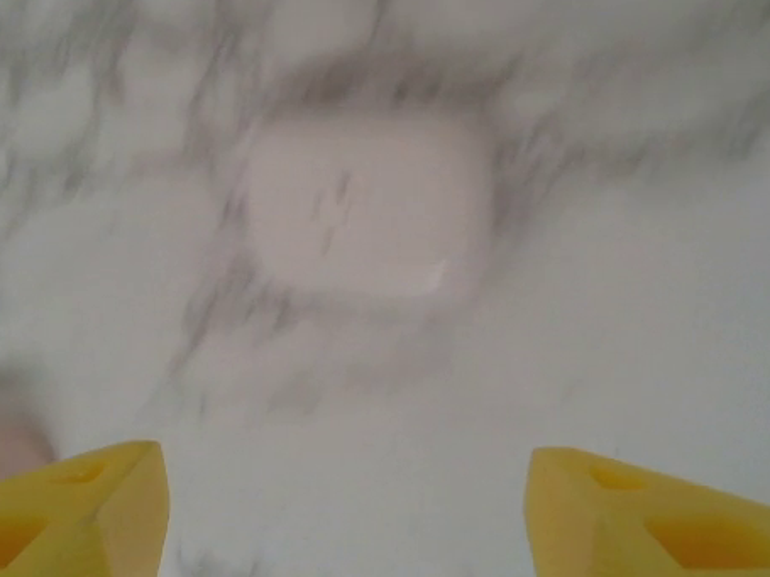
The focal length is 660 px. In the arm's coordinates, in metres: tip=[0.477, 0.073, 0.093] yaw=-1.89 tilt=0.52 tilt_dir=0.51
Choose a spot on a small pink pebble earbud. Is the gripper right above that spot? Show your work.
Small pink pebble earbud: pixel (2, 450)
Spot straight below the gripper: (470, 327)
Offset right in the picture ~ -0.148 m
Offset up in the picture ~ -0.053 m
Picture right, in the arm's axes = (cos(yaw), sin(yaw)) = (cos(-1.89), sin(-1.89)) = (-0.314, -0.949)
Picture up, in the arm's axes = (-sin(yaw), cos(yaw)) = (0.949, -0.314)
Move = offset right * picture right + offset up * picture up = -0.148 * (-0.314, -0.949) + (-0.053) * (0.949, -0.314) = (-0.004, 0.157) m
Goal = tip + move = (0.477, 0.073) + (-0.004, 0.157) = (0.473, 0.230) m
Distance to move = sqrt((-0.004)**2 + 0.157**2) = 0.157 m
Lined up (within 0.02 m)? 0.157 >= 0.02, so no
